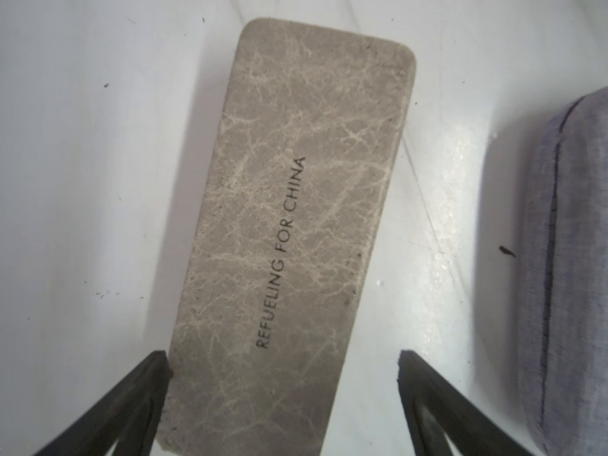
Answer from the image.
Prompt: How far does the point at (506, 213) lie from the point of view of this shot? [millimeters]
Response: 137

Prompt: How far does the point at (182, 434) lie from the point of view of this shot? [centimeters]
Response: 9.2

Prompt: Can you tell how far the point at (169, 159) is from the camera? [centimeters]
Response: 12.0

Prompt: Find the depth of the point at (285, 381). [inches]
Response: 3.6

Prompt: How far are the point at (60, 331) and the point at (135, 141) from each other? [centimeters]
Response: 9.8

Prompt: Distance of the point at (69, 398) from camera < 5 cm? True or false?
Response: false

